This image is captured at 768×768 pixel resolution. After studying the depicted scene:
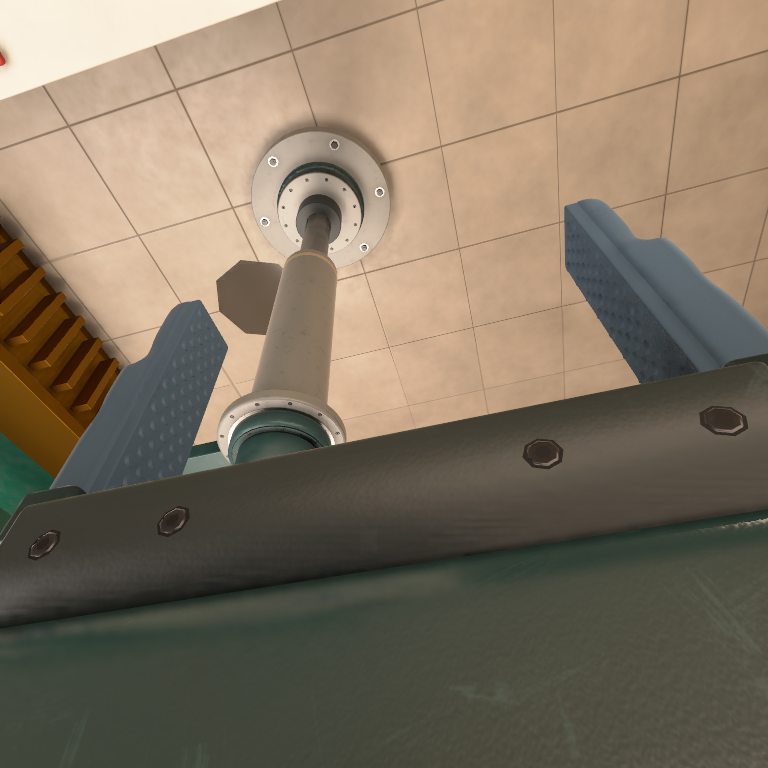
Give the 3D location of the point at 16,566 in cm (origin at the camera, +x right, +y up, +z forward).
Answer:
(-5.2, -2.6, 6.8)

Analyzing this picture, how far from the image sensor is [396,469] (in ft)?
0.209

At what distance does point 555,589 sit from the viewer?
4.7 cm

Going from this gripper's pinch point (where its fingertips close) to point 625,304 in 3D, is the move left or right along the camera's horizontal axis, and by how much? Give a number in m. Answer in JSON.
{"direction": "right", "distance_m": 0.054}

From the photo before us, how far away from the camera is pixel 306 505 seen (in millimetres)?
63

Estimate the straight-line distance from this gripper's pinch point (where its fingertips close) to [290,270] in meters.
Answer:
0.841

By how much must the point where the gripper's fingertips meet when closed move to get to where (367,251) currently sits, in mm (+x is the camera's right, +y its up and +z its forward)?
(-47, 358, 1270)

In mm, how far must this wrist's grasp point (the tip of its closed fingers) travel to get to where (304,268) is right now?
828

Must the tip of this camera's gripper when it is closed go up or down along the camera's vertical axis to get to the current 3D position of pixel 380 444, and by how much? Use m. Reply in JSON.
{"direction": "down", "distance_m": 0.040}

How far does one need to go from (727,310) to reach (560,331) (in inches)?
67.10

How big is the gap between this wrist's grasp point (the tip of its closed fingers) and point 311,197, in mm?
1181

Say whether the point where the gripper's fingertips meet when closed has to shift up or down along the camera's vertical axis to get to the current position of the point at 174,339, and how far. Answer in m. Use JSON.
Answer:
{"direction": "down", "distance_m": 0.019}

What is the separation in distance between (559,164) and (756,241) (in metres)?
0.709

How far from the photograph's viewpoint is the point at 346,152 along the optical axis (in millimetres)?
1239

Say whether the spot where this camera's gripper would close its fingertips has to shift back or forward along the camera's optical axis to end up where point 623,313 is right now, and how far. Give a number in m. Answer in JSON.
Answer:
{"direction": "back", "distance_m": 0.042}

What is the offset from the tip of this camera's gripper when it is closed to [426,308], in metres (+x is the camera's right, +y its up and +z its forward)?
(0.143, 0.220, 1.459)

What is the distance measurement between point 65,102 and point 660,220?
5.361 ft

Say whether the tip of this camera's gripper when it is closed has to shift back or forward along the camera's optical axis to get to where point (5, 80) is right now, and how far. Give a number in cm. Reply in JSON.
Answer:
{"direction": "forward", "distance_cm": 29.7}

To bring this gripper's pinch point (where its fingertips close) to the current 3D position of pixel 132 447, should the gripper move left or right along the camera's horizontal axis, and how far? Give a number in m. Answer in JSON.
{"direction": "left", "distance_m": 0.054}

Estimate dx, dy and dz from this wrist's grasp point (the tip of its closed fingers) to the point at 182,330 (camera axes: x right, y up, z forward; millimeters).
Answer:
(-56, -16, -11)
